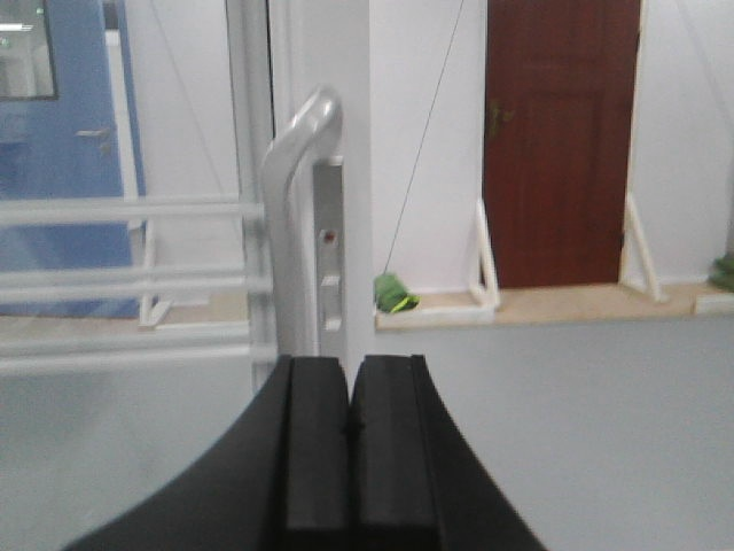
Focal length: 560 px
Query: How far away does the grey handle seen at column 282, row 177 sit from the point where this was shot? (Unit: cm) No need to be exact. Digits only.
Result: 45
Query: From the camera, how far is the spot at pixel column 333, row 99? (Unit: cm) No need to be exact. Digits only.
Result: 45
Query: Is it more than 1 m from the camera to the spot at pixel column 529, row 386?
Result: Yes.
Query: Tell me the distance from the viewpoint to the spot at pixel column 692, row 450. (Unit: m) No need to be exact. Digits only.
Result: 1.82
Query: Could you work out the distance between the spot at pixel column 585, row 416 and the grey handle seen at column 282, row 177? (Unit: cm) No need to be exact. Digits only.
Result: 192
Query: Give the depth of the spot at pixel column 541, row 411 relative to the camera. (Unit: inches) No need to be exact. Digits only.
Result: 81
